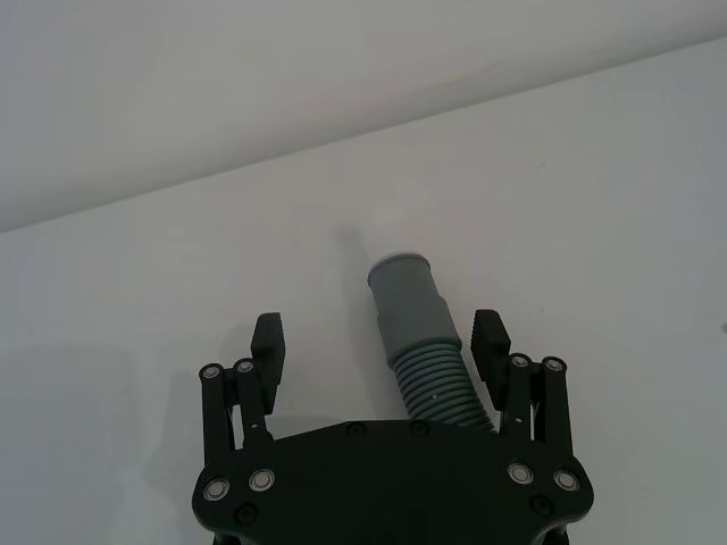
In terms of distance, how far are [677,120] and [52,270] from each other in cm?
38.9

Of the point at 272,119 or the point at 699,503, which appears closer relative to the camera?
the point at 699,503

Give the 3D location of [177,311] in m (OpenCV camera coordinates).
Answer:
(-0.089, 0.018, 0.214)

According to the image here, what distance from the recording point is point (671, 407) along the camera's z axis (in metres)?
0.177

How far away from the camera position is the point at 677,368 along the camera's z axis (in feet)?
0.615

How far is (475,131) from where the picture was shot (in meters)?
0.279

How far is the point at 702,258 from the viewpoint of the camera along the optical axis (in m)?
0.224

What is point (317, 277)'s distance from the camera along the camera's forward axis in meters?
0.220

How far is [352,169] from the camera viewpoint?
0.871 feet

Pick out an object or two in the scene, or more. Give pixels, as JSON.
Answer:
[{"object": "smooth cuff", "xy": [403, 298]}]

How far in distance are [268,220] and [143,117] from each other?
0.102 metres

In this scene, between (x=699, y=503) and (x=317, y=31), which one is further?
(x=317, y=31)

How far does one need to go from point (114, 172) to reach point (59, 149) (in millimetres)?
32

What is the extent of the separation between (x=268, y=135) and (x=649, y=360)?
25.4 centimetres

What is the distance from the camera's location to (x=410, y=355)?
0.522 feet

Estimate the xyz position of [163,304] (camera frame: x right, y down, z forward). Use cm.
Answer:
(-9.7, 1.5, 21.6)

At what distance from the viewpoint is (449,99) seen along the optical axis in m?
0.330

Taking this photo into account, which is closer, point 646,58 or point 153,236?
point 153,236
